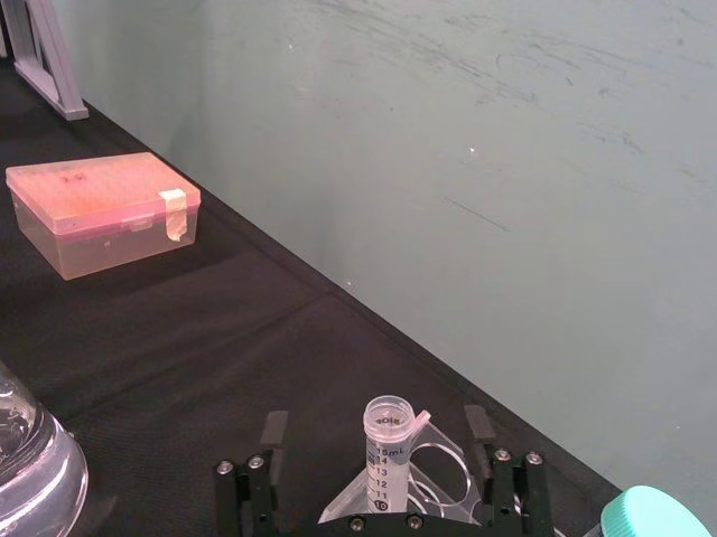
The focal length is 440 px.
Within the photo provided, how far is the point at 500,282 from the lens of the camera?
2.304 ft

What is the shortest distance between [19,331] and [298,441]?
202mm

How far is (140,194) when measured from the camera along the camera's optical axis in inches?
13.95

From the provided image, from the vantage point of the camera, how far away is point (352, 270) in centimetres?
89.2

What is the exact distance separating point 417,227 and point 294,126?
1.035ft

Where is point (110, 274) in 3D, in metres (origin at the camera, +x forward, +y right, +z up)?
(0.349, -0.196, -0.004)

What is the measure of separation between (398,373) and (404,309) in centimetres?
50.0

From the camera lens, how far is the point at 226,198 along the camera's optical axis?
1.060 m

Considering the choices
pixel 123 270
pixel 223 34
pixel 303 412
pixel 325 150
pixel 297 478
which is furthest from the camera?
pixel 223 34

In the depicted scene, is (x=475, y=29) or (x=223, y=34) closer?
(x=475, y=29)

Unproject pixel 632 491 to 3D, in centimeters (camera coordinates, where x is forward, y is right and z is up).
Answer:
(15.5, 9.8, -7.9)

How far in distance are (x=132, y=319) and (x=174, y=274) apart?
56mm

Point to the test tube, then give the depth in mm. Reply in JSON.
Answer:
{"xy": [387, 442], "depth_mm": 152}

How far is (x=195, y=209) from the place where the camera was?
1.258 feet

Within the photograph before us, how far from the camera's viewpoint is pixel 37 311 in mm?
309

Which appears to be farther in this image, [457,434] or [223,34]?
[223,34]

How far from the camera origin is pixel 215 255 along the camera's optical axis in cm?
40.0

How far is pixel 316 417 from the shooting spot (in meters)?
0.302
